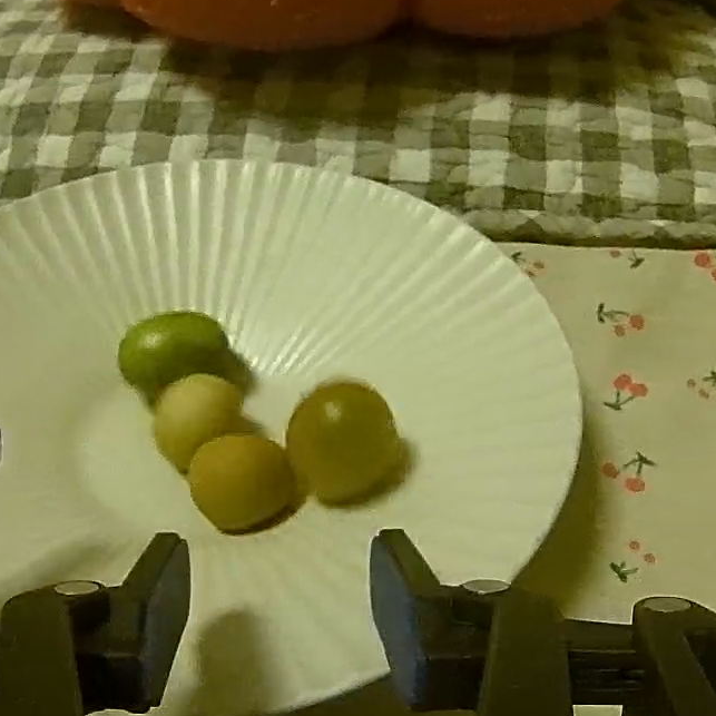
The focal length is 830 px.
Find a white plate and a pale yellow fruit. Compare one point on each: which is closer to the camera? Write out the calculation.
White plate: pixel (325, 273), depth: about 27.5 cm
Pale yellow fruit: pixel (202, 409), depth: about 22.9 cm
Depths: 22.9 < 27.5
Closer: pale yellow fruit
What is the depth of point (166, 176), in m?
0.296
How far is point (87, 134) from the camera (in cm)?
34.6
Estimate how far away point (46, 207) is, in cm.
28.5
